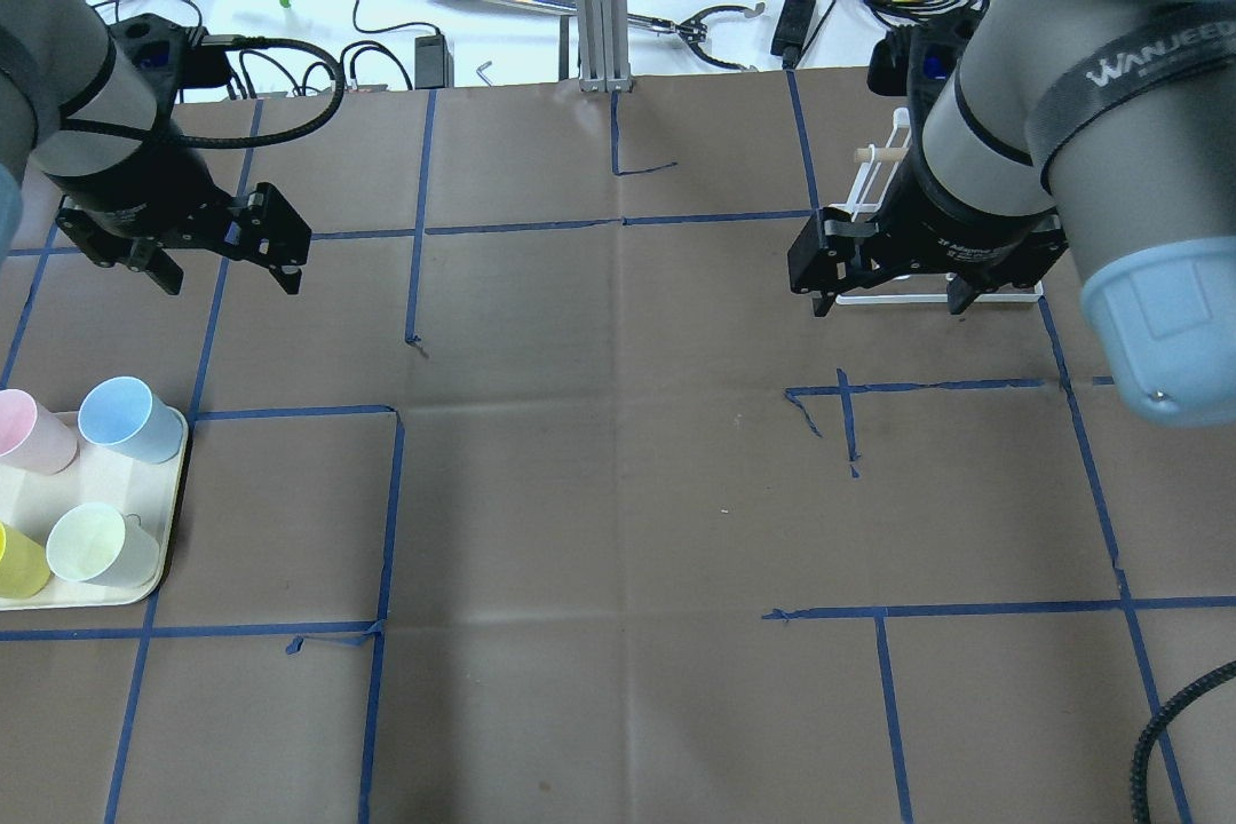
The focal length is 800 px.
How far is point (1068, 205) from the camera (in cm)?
27.5
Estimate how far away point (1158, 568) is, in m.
0.776
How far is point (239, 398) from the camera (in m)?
0.908
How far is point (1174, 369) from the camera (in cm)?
24.0
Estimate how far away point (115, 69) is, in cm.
40.9
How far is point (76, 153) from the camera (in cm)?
41.7
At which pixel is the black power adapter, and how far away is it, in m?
(434, 64), 1.203 m
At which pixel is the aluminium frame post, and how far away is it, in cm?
(605, 66), 103.2 cm
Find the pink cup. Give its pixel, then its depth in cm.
(5, 427), 86.5 cm
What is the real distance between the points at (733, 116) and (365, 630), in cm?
76.8
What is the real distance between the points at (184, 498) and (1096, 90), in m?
0.884
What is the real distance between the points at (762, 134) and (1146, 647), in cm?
71.0
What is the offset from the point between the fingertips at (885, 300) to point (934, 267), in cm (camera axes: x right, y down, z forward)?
-1.7, -0.1, -12.2
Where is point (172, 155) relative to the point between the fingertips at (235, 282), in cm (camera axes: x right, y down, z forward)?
2.8, -5.1, -14.1
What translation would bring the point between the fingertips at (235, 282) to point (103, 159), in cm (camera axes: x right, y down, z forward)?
1.1, -3.6, -17.7
